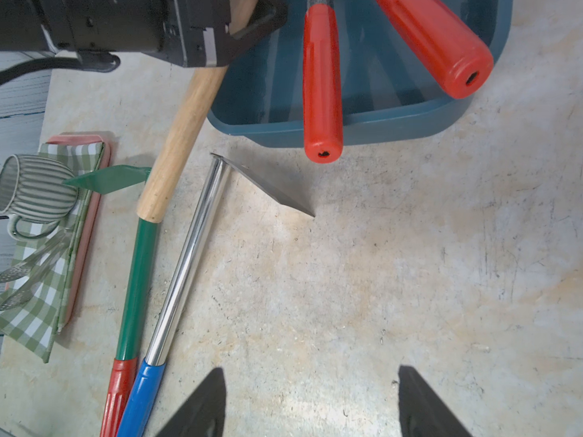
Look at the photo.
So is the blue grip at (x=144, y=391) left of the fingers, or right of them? Left
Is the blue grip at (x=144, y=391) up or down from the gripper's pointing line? Down
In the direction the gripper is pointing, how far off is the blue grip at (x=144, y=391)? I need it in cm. Around 13 centimeters
